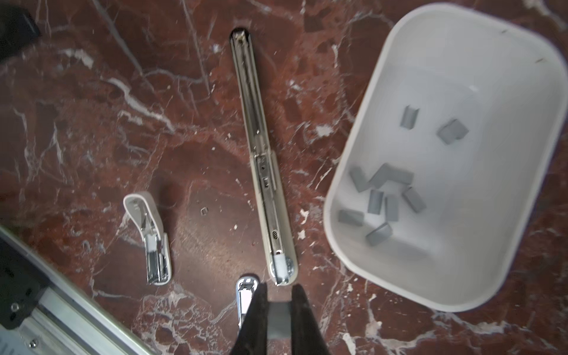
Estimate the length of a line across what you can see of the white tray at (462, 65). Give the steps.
Actual size ~ 24.8 cm
Edge pixels: (395, 292), (497, 19)
Size in pixels = sqrt((497 - 395)**2 + (292 - 19)**2) = 291 px
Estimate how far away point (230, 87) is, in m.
0.259
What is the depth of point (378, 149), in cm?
24.1
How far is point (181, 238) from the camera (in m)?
0.256
